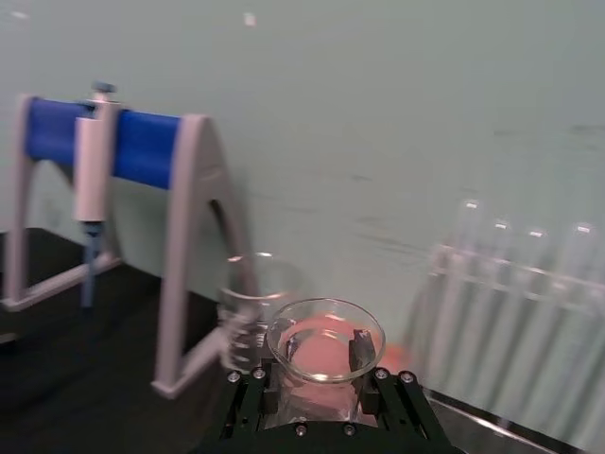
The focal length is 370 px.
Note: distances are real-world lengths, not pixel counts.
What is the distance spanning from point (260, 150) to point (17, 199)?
1.051 ft

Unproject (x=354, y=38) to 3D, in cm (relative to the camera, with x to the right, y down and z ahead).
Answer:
(4.9, -16.8, 32.9)

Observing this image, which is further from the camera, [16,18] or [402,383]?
[16,18]

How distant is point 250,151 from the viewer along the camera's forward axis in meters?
0.428

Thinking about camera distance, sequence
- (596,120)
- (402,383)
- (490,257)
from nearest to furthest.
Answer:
(402,383), (596,120), (490,257)

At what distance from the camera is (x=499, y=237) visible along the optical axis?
0.319 meters

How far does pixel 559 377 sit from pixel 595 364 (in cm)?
3.2

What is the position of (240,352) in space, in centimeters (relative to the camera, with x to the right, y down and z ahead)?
(-6.2, 12.9, 38.5)

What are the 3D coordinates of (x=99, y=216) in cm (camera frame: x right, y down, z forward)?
(-20.7, -1.2, 38.2)

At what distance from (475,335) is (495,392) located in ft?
0.214

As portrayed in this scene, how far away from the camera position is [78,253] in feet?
2.151

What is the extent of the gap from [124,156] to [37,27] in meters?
0.350

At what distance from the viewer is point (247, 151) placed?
430 millimetres

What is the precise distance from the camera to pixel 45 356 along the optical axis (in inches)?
16.73

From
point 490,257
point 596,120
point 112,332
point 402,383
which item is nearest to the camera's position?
point 402,383

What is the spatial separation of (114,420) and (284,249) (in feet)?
0.798

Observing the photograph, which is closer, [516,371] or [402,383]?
[402,383]

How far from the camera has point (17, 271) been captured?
1.598 feet

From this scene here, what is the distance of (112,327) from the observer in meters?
0.475

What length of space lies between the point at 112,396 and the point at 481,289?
1.240ft

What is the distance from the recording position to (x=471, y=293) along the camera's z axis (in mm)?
347

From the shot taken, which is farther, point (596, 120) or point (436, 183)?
point (436, 183)

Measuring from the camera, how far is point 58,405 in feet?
1.196
